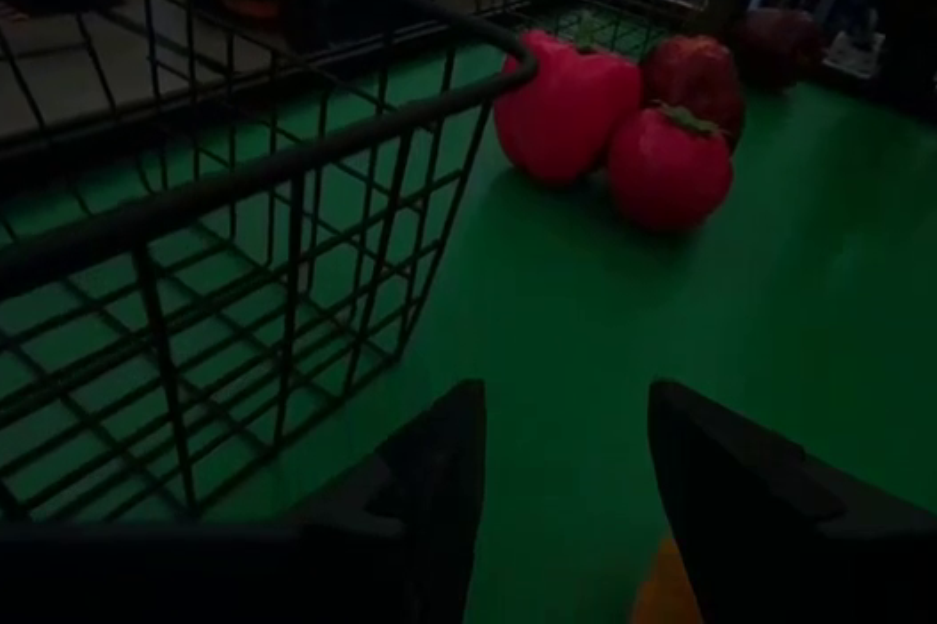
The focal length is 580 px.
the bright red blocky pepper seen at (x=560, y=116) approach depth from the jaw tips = 22.4 centimeters
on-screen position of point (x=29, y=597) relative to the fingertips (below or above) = below
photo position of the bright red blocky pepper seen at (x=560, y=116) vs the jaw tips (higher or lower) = higher
